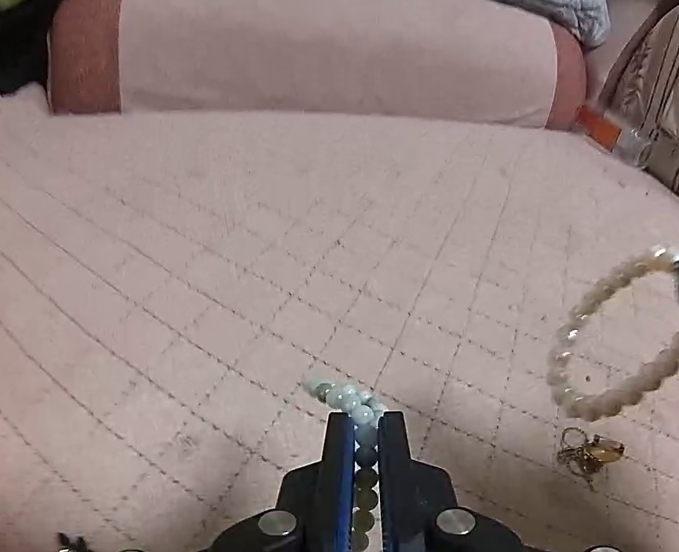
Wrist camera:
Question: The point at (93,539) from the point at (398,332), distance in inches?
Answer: roughly 7.9 inches

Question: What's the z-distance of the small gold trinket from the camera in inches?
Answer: roughly 9.0 inches

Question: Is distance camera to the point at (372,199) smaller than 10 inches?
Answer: no

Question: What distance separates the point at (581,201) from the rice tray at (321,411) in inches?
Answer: not in view

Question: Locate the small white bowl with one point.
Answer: small white bowl not visible

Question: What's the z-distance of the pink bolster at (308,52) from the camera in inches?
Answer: roughly 21.7 inches

